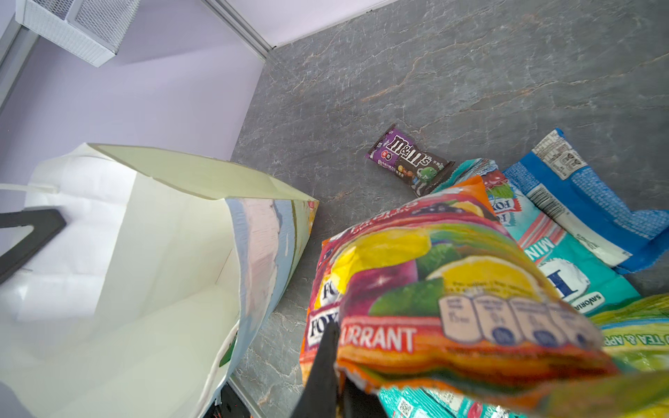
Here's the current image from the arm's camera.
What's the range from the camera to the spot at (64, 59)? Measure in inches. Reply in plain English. Roughly 17.0 inches from the viewpoint.
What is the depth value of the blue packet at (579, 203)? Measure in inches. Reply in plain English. Its depth is about 7.9 inches.
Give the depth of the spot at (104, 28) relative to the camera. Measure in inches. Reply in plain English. Roughly 14.2 inches.
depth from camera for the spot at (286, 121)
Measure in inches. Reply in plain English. Maybe 21.3 inches.
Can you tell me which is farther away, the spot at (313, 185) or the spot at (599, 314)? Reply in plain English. The spot at (313, 185) is further.
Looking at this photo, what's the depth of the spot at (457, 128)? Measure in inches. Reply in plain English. The depth is 12.2 inches.
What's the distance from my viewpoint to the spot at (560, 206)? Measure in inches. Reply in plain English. It's about 8.4 inches away.
